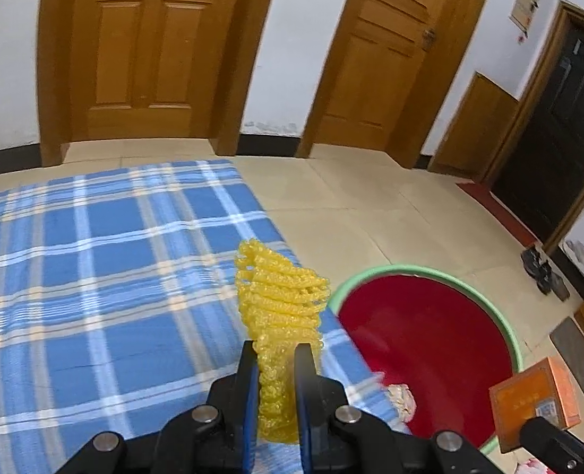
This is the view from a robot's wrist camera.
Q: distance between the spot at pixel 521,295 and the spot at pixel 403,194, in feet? 3.0 feet
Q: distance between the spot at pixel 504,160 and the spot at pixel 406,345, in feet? 9.1 feet
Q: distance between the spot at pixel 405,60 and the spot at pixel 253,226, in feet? 6.9 feet
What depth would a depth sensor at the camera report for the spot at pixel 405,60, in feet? 6.1 feet
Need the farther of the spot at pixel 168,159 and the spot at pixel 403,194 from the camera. the spot at pixel 403,194
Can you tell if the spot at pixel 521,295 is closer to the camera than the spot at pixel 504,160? yep
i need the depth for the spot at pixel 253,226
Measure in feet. 1.1 feet
